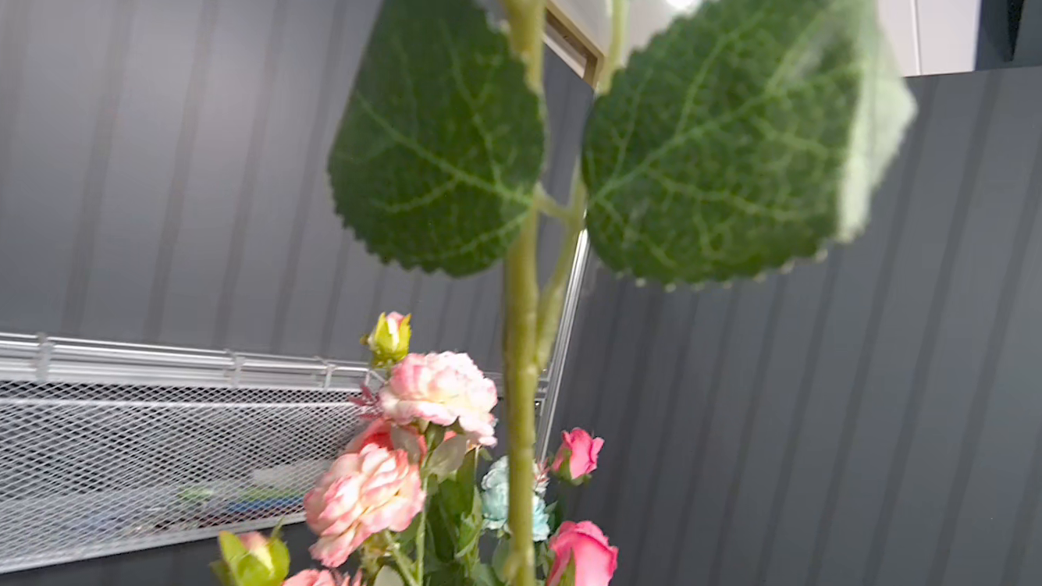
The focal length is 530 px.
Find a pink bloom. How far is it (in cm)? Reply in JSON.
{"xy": [581, 546], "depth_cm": 36.5}
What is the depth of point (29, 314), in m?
0.409
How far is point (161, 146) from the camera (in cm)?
45.1
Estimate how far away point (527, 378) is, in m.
0.080
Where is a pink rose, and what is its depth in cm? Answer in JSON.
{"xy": [436, 390], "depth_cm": 31.2}
